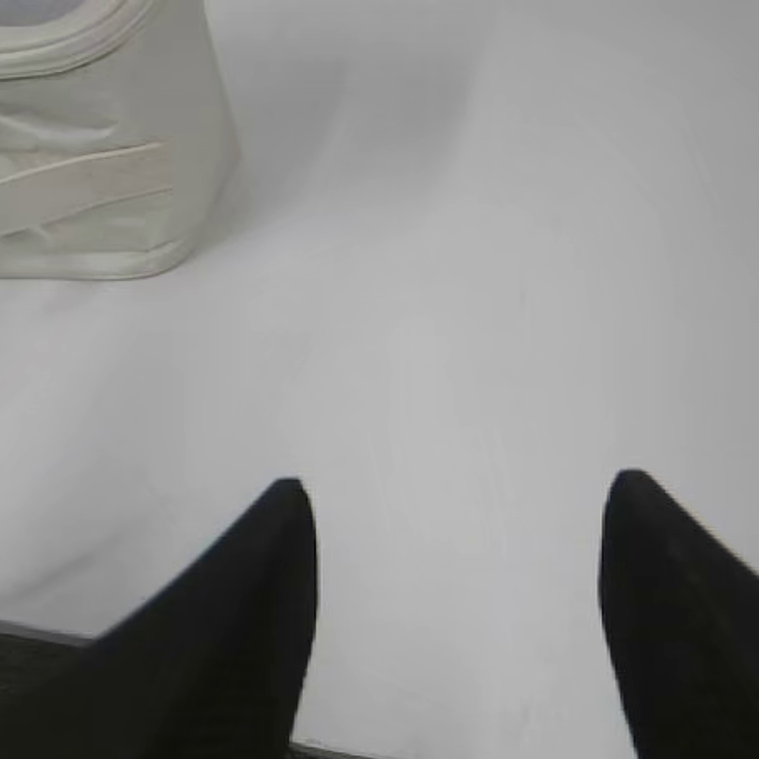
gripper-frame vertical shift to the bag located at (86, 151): 12 mm up
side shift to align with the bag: 157 mm left
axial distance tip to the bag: 268 mm
